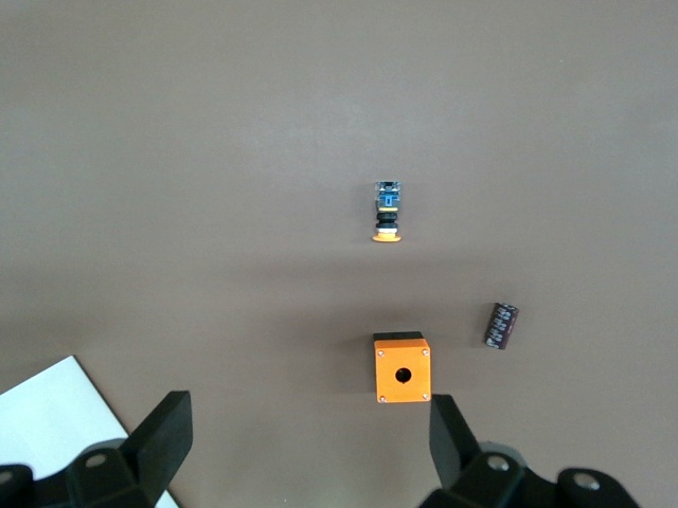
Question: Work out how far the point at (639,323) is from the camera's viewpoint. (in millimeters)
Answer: 600

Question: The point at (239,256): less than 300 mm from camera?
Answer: no

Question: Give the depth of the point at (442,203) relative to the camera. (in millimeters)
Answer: 575

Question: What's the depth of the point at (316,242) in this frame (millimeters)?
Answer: 587

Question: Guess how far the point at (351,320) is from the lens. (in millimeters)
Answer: 605

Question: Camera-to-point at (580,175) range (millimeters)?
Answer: 566

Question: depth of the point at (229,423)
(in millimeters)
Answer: 635

